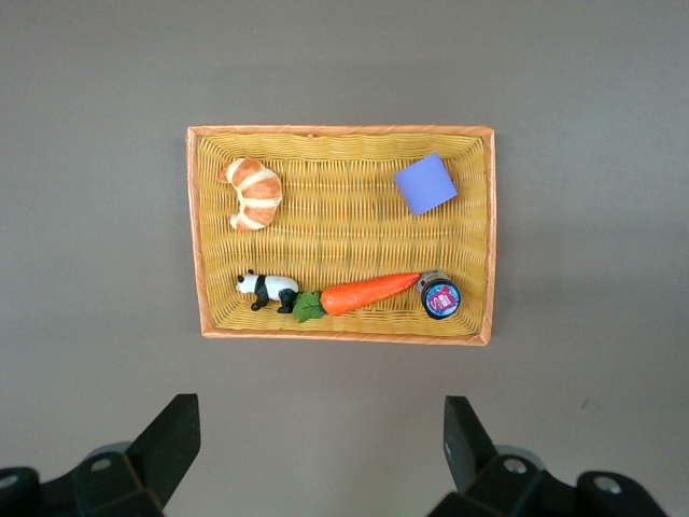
Length of the yellow woven tray at (342, 226) (longest side) in centimetres? Answer in JSON.
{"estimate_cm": 39.6}
Edge to edge, how wide is the yellow woven tray at (342, 226) in centimetres? Answer in JSON.
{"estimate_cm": 27.8}
